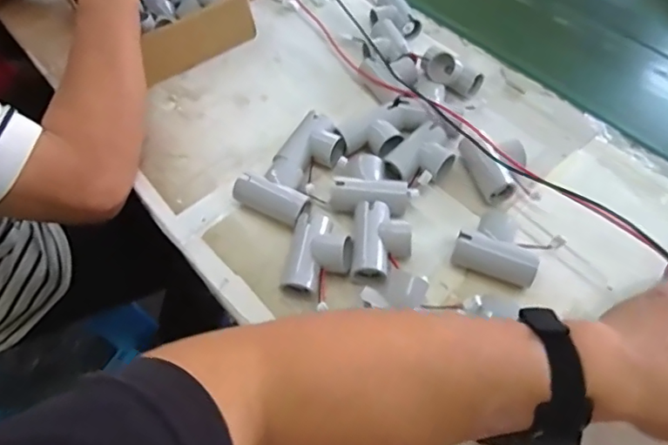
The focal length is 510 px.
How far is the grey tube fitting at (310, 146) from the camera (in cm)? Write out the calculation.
Edge pixels: (330, 120), (280, 184)
Actual size ~ 8.6 cm
Size in the image = sqrt((330 - 280)**2 + (184 - 120)**2) = 81 px
Distance from the camera = focal length * actual size / size in the image = 510 * 8.6 / 81 = 54.1 cm
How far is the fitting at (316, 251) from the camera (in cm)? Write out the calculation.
Edge pixels: (322, 212), (302, 293)
Actual size ~ 7.5 cm
Size in the image = sqrt((322 - 302)**2 + (293 - 212)**2) = 83 px
Distance from the camera = focal length * actual size / size in the image = 510 * 7.5 / 83 = 46.1 cm
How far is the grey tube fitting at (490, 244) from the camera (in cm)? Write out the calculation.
Edge pixels: (458, 235), (539, 264)
Actual size ~ 8.0 cm
Size in the image = sqrt((539 - 458)**2 + (264 - 235)**2) = 86 px
Distance from the camera = focal length * actual size / size in the image = 510 * 8.0 / 86 = 47.4 cm
